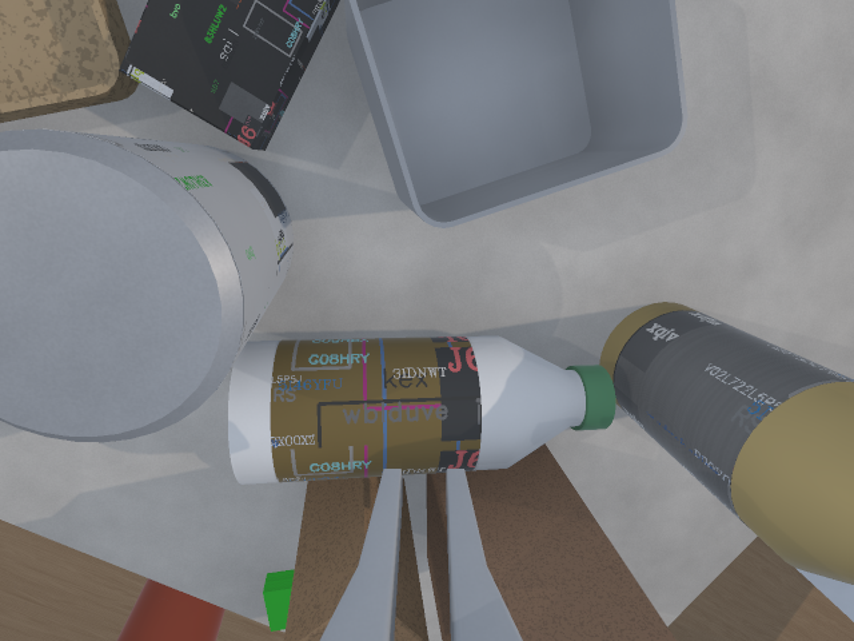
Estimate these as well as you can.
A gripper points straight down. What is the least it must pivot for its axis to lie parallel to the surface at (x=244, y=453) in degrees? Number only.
86
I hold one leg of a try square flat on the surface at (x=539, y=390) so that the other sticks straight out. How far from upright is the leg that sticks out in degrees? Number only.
45
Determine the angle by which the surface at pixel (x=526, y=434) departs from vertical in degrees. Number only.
62
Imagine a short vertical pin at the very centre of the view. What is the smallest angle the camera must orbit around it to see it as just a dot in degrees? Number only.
20
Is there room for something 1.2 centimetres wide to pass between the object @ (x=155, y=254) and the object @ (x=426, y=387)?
no
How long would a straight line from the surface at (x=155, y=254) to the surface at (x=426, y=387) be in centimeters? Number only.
11.0
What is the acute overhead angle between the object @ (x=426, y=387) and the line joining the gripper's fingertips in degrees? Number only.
2
